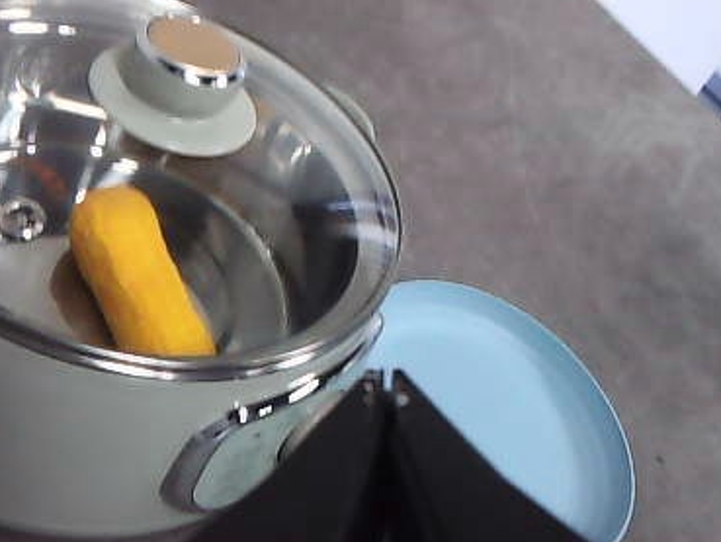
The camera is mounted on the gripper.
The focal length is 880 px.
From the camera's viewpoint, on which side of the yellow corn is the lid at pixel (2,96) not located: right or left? Right
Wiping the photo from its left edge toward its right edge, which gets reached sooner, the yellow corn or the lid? The lid
